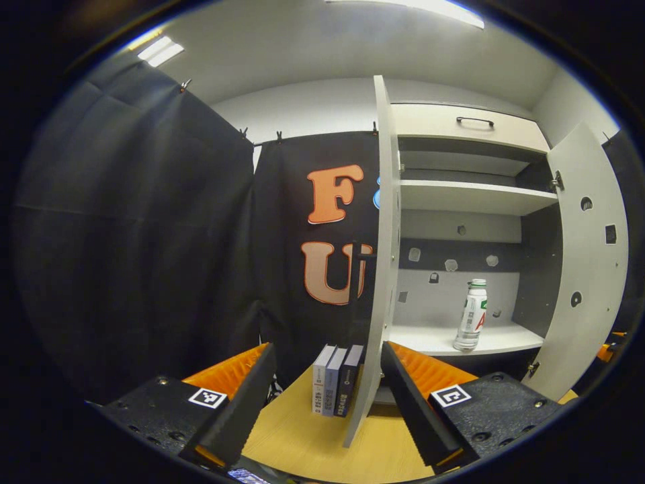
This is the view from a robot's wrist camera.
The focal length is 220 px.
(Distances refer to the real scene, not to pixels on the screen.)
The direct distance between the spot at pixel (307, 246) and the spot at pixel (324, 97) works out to 146.9 cm.
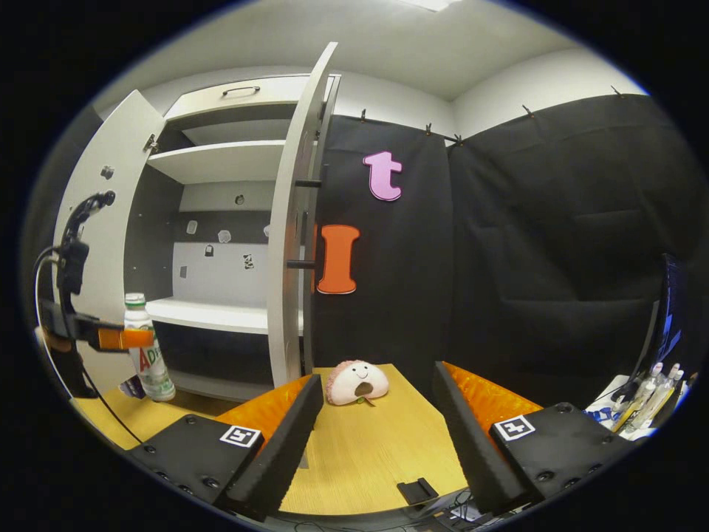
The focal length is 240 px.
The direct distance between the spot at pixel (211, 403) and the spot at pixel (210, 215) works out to 77.4 cm.
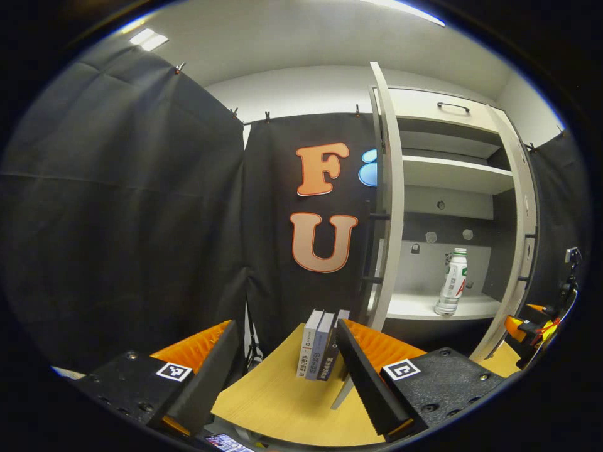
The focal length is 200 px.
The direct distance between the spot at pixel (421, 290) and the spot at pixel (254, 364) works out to 113.6 cm.
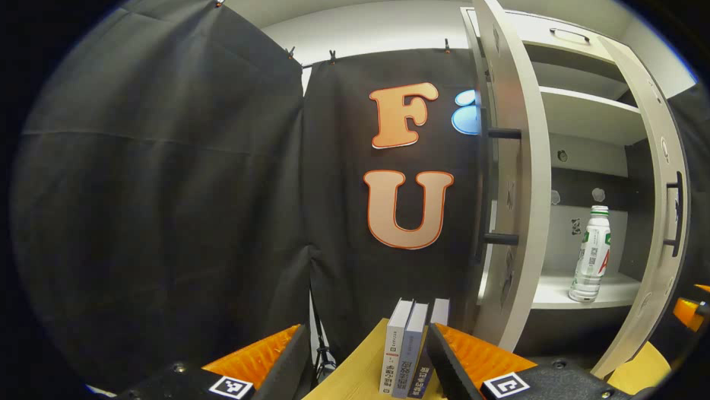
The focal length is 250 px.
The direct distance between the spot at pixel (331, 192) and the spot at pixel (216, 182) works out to 45.8 cm.
